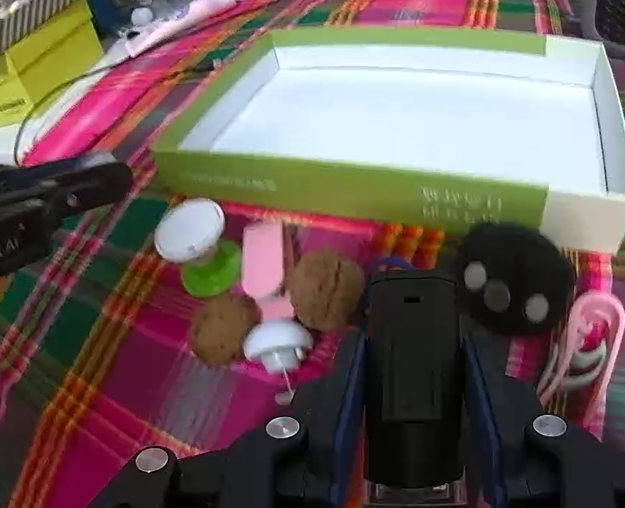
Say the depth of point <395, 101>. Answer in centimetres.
Approximately 26.0 cm.

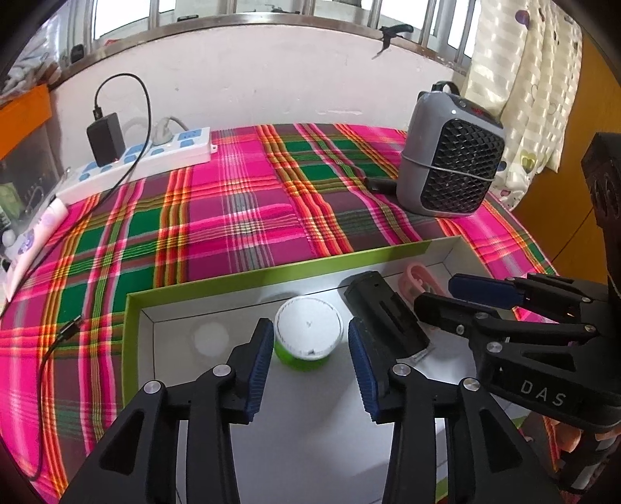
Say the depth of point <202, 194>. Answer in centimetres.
Approximately 21.8 cm.

